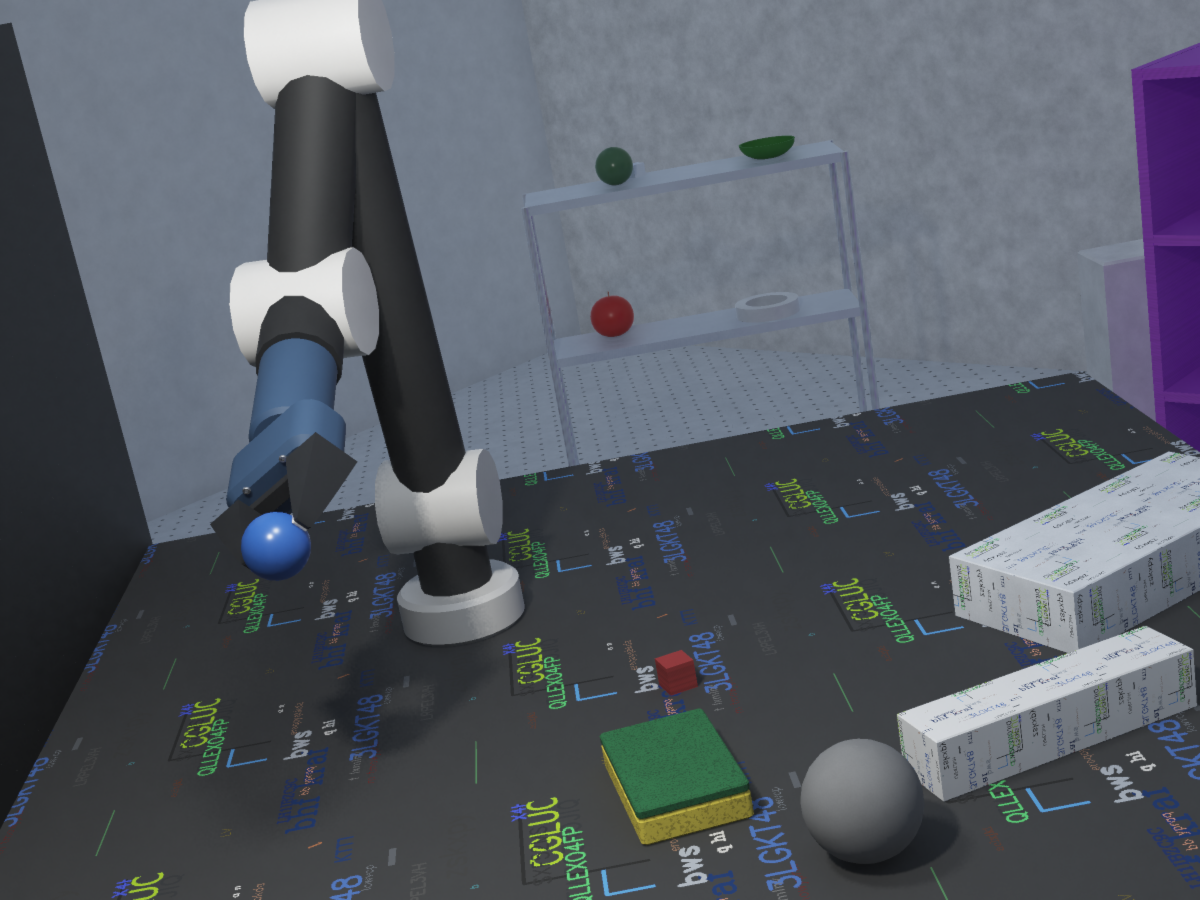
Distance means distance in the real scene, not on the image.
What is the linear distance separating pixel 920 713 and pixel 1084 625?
177 millimetres

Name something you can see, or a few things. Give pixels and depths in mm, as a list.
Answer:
- cube [676, 672]: 1134 mm

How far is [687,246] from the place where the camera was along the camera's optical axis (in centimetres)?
497.7

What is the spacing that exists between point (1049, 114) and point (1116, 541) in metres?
3.107

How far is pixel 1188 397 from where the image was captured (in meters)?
2.047

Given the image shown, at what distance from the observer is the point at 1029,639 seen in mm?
1122

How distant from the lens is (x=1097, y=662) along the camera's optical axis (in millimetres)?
994

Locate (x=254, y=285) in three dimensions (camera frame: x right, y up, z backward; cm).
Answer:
(-23.5, 11.2, -112.5)

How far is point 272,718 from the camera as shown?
47.66 inches

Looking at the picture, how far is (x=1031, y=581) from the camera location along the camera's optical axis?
43.44 inches

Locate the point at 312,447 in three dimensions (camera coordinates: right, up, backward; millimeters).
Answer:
(-168, 1, -966)

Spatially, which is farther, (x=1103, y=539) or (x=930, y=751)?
(x=1103, y=539)

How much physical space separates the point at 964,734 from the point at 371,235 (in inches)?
21.02

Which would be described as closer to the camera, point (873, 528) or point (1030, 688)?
point (1030, 688)

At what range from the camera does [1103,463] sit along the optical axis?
1413 mm

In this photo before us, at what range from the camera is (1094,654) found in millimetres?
1005

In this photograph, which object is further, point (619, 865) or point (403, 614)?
point (403, 614)

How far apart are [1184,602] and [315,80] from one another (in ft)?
2.267
